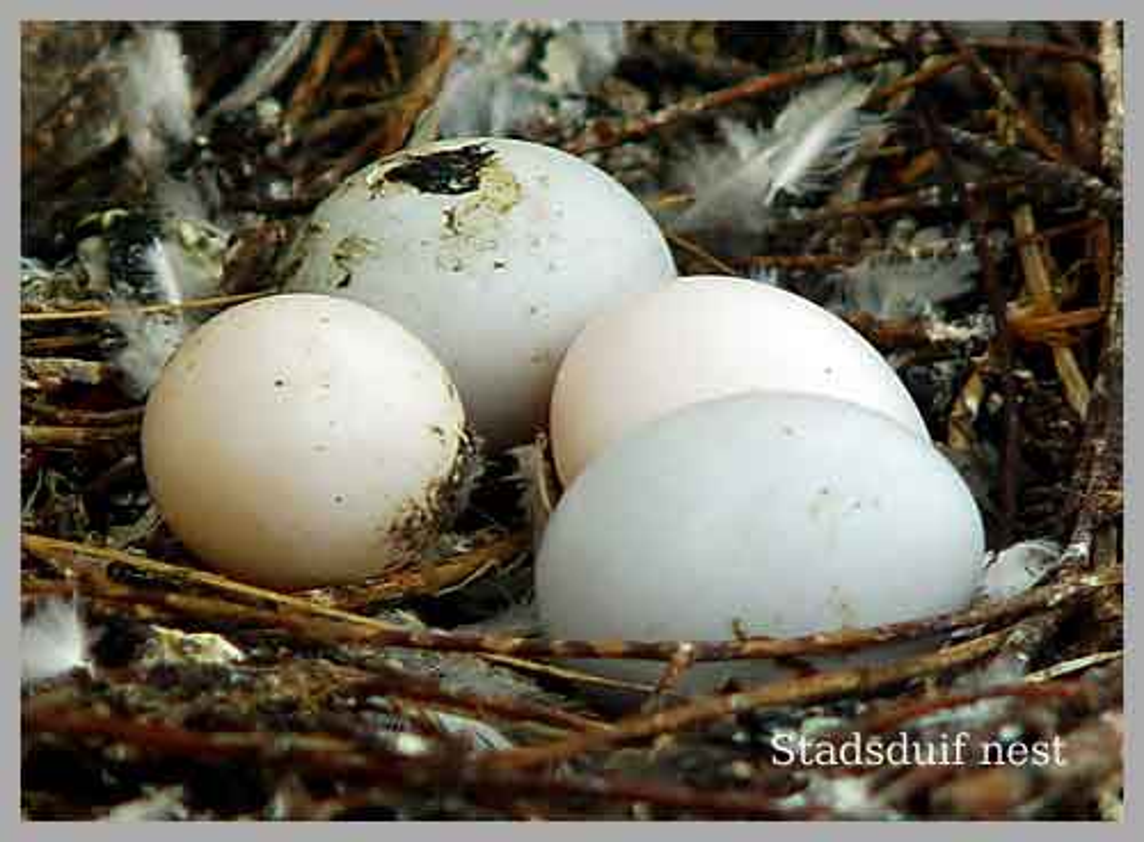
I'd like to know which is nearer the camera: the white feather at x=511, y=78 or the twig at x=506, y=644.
the twig
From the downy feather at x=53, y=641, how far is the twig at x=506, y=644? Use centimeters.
3.7 centimeters
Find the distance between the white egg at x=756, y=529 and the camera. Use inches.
9.9 inches
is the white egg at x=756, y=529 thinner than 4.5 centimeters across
yes
